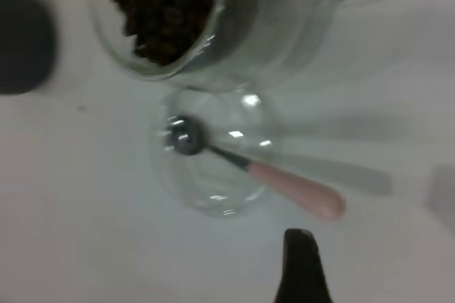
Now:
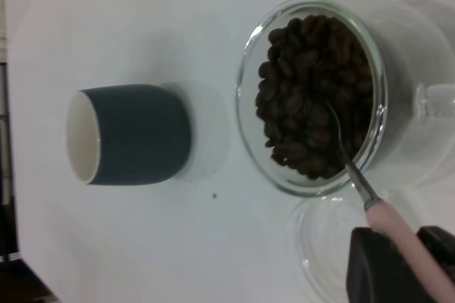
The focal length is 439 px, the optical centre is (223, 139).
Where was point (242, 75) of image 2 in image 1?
out of view
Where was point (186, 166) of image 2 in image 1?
[49, 80]
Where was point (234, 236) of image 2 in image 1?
[98, 150]
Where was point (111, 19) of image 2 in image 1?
out of view
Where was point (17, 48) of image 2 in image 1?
out of view
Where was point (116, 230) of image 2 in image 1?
out of view
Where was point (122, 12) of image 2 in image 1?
out of view
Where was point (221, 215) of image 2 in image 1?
[85, 130]
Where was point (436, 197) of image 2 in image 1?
[283, 93]
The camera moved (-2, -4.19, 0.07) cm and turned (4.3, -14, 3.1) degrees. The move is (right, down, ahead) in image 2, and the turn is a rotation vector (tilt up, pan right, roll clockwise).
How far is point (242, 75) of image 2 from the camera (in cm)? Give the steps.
Match in image 1: out of view, so can't triangulate
Depth ≈ 23.0 cm
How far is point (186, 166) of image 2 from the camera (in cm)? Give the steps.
Match in image 1: (49, 80)
Lens distortion: small
Without the rotation = (49, 80) rotated by (-4.3, 14, -3.1) degrees = (163, 122)
Disparity in y = 122 - 166 = -44 px
Pixels from centre = 122 - 139 = -17 px
Depth = (focal length × move down - pixels from centre × move ahead) / disparity = (439 × (-4.19) - (-17) × 0.07) / (-44) = (-1839.41 - (-1.19)) / (-44) = -1838.22 / (-44) = 41.8 cm
